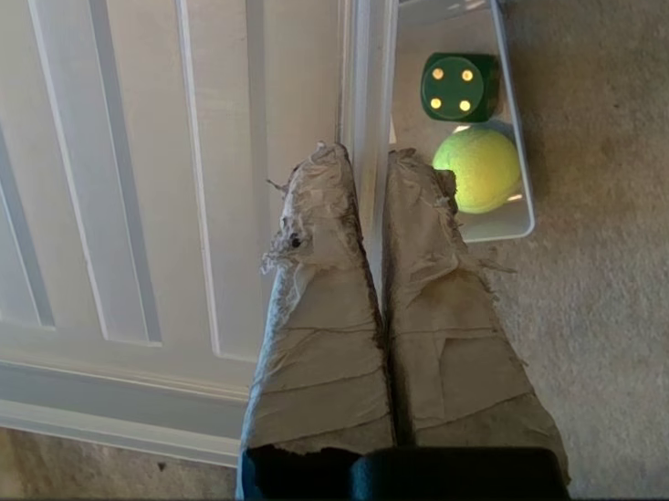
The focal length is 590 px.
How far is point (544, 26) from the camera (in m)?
0.45
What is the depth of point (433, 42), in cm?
49.1
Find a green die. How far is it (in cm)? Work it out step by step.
Pixel: (459, 86)
Endpoints: (419, 86), (498, 89)
Size in pixels = sqrt((498 - 419)**2 + (89 - 86)**2) = 79 px
Real size ~ 5.9 cm
Depth = focal length * real size / size in pixels = 590 * 5.9 / 79 = 44.1 cm
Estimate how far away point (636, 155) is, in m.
0.44
